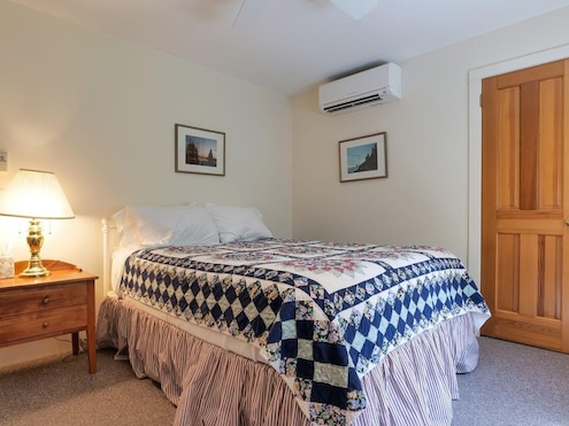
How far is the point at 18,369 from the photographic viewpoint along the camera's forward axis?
2.10m

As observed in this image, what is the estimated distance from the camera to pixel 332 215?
12.2 ft

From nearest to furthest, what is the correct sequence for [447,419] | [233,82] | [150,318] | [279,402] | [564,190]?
1. [279,402]
2. [447,419]
3. [150,318]
4. [564,190]
5. [233,82]

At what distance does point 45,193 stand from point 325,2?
6.85 feet

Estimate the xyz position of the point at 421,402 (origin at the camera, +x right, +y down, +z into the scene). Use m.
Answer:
(0.55, 0.76, 1.42)

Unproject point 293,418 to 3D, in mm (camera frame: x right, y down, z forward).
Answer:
(30, 692, 1177)

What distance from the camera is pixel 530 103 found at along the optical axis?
8.42ft

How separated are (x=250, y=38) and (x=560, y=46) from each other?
7.11 ft

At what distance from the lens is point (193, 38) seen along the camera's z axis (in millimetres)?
2758

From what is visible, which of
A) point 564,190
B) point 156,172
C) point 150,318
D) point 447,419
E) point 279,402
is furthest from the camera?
point 156,172

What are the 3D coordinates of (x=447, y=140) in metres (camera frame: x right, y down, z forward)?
(1.34, -0.59, 2.94)

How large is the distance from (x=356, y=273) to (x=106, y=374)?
1.64 meters

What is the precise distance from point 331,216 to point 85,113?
2401 millimetres

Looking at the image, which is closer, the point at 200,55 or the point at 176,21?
the point at 176,21

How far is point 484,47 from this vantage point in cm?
276

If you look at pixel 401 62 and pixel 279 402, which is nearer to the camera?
pixel 279 402

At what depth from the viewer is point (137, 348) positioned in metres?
2.04

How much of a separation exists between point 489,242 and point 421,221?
1.77ft

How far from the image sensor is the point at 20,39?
7.40 feet

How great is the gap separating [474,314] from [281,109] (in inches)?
110

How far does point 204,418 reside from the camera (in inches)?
57.0

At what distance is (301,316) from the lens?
1198mm

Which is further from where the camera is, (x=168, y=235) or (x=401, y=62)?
(x=401, y=62)
